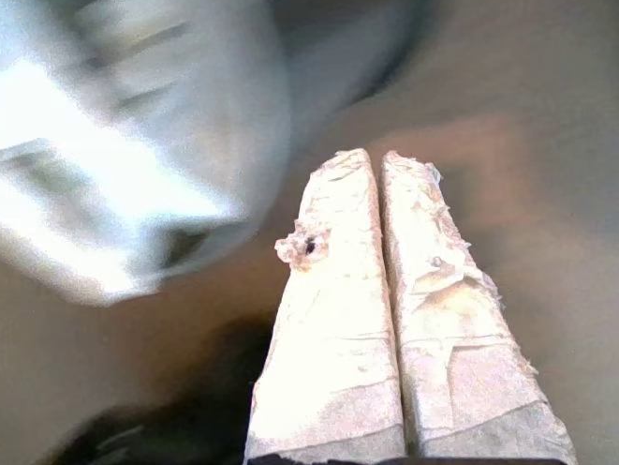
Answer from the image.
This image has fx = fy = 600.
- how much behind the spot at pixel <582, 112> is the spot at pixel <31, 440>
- About 53.9 centimeters
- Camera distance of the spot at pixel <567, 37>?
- About 45.1 centimeters
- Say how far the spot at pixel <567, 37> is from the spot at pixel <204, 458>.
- About 44.9 centimeters
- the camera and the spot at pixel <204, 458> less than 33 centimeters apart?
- No
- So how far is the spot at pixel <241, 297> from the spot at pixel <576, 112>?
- About 40.2 centimeters
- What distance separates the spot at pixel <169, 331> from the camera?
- About 76.4 centimeters
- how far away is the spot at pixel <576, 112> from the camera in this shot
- About 47.5 centimeters
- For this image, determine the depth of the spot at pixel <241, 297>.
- About 69.4 centimeters
